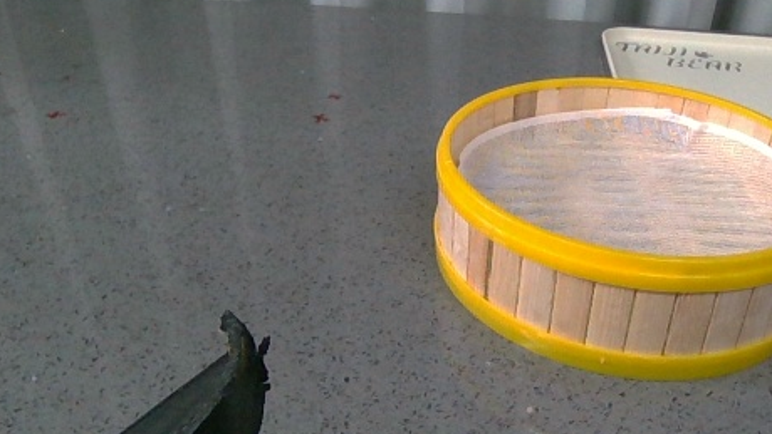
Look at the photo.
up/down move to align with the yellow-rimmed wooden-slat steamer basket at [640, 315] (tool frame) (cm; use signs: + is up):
-11.4
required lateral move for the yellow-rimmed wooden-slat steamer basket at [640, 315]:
right
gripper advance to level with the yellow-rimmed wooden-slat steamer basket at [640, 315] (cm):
16.1
